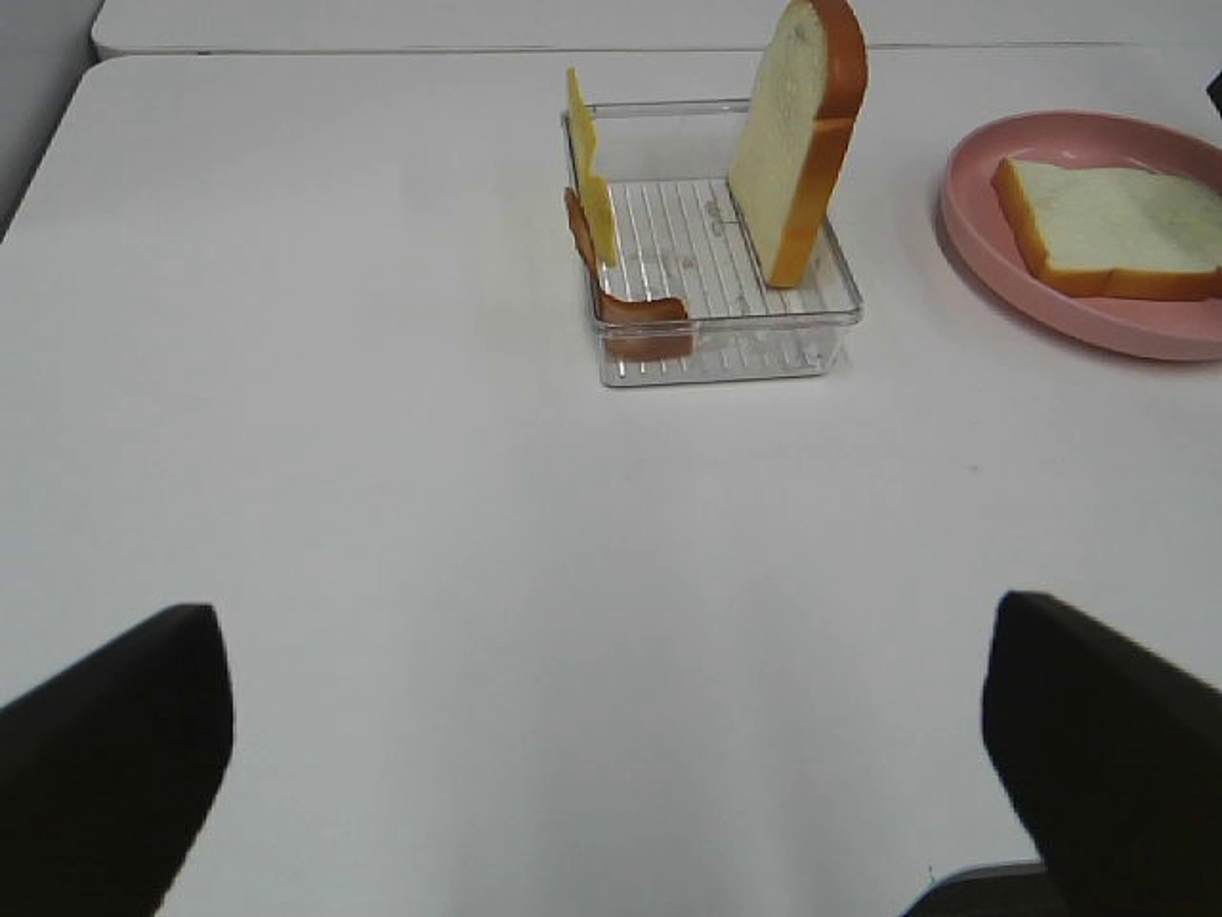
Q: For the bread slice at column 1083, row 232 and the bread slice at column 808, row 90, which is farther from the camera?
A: the bread slice at column 1083, row 232
